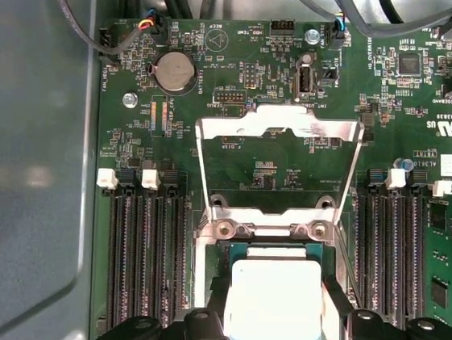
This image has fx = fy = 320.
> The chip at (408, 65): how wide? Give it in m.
0.012
